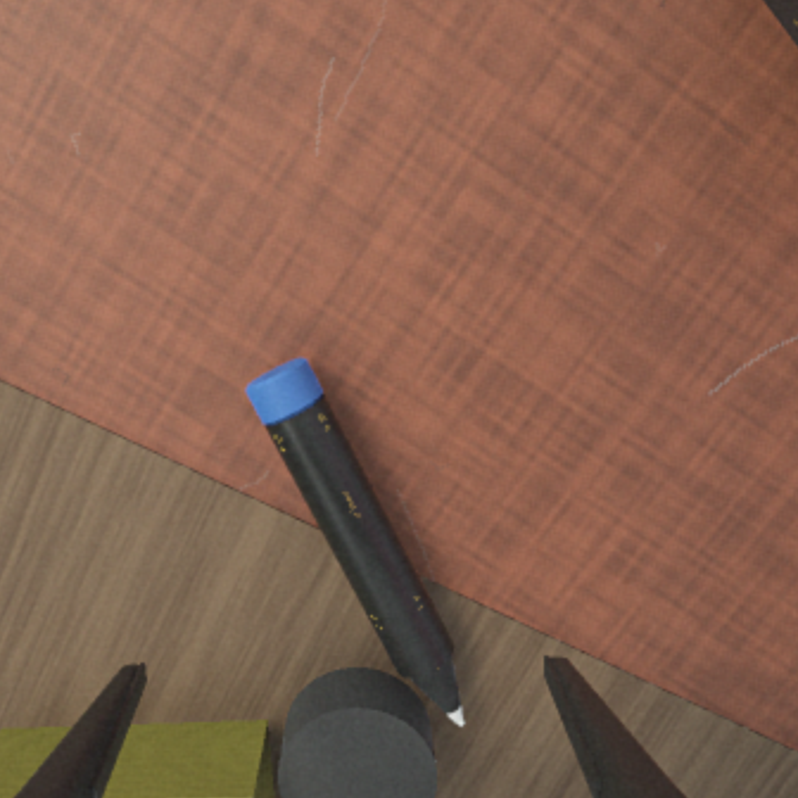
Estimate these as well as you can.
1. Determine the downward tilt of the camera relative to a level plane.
About 78 deg
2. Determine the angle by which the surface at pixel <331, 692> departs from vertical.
About 0 deg
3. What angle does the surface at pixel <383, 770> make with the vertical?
About 90 deg
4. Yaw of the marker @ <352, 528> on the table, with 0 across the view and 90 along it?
About 64 deg
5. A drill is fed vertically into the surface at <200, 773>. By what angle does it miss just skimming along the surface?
About 0 deg
